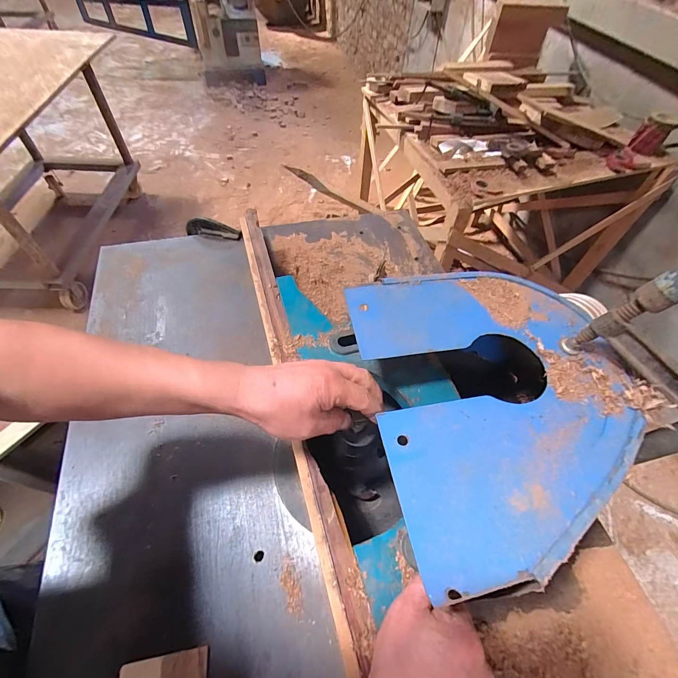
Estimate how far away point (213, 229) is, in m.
0.72
